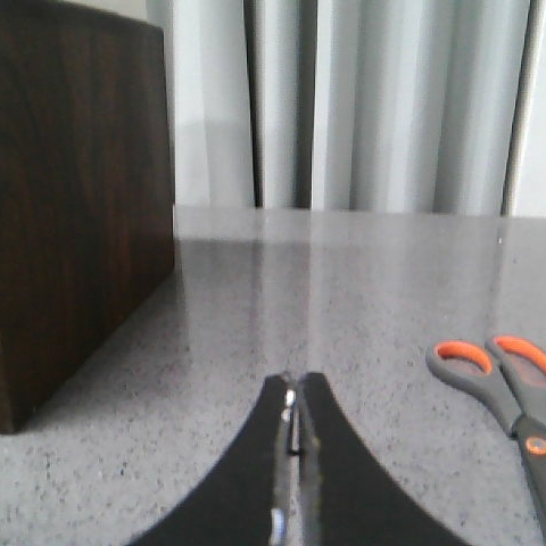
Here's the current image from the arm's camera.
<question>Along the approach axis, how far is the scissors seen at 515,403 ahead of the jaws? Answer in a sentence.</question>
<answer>The approach depth from the fingertips to the scissors seen at 515,403 is about 16 centimeters.</answer>
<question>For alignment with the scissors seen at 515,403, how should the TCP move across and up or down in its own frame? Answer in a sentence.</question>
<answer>The sideways and vertical offset from the gripper's axis to the scissors seen at 515,403 is 12 centimeters to the right and 11 centimeters down.</answer>
